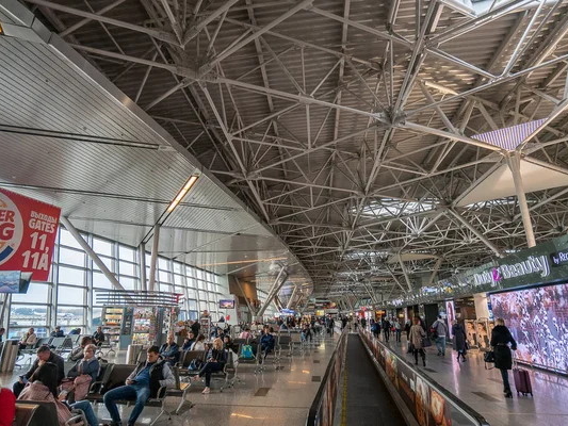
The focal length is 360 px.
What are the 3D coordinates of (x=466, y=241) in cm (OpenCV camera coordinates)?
(1754, 272, 3448)

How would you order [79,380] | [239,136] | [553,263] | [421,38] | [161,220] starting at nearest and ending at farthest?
1. [79,380]
2. [421,38]
3. [553,263]
4. [239,136]
5. [161,220]

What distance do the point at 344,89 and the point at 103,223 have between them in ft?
50.0

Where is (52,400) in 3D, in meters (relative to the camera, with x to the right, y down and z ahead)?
(-2.82, 2.30, 4.38)

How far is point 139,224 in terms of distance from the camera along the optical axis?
20.0m

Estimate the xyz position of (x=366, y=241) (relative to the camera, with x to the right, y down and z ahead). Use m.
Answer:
(8.04, 2.77, 35.11)

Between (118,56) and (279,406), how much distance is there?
812 centimetres

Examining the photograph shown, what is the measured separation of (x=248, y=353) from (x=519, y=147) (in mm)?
13189

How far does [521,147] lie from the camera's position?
14.3 metres

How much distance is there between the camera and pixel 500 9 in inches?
317

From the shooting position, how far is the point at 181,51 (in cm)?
809

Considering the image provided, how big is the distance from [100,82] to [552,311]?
49.5ft

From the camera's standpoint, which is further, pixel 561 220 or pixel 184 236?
pixel 561 220

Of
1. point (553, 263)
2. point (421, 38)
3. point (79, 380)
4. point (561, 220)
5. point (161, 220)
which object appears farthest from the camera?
point (561, 220)

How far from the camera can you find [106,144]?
10.8 m

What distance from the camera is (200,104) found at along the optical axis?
12160 millimetres

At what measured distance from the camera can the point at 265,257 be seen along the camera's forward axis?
32158 mm

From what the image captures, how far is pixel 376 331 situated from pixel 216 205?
25075 mm

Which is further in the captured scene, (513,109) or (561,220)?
(561,220)

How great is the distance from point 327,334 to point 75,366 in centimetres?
3958

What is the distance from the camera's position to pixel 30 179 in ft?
44.3

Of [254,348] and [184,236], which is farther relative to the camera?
[184,236]

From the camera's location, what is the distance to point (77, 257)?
20954 mm
